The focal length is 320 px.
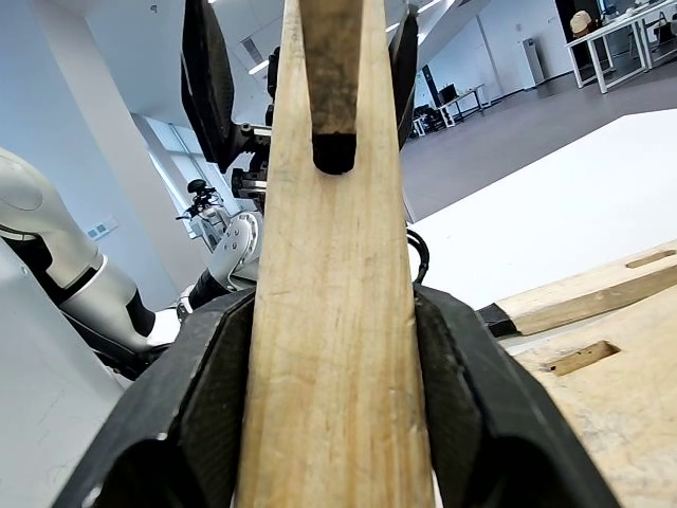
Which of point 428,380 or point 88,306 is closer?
point 428,380

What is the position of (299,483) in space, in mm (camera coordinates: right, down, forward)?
(-7, 43, 66)

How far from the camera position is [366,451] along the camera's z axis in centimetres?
6.8

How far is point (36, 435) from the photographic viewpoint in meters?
0.21

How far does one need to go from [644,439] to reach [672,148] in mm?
448

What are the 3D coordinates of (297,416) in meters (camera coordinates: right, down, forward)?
(-0.008, 0.031, 0.071)

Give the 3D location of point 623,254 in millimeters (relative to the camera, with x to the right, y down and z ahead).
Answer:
(254, -18, 282)

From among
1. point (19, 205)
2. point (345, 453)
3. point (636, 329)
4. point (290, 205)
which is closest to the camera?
point (345, 453)

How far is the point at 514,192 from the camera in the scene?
53.9 cm

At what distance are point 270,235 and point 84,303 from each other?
307 mm

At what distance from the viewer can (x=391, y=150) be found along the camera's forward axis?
0.10m

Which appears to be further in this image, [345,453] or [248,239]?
[248,239]

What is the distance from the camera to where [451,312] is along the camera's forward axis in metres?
0.07

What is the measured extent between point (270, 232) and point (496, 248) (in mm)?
387

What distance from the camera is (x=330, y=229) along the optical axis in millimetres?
90

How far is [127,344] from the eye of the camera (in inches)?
12.95

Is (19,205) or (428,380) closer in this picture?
(428,380)

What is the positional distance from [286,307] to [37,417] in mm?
244

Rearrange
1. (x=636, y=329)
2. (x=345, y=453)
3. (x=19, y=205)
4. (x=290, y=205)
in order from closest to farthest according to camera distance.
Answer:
1. (x=345, y=453)
2. (x=290, y=205)
3. (x=636, y=329)
4. (x=19, y=205)

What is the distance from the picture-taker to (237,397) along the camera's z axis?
0.07m

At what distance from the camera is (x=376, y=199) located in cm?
9.3

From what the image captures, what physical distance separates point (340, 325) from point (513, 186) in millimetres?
603

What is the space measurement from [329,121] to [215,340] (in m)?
0.06
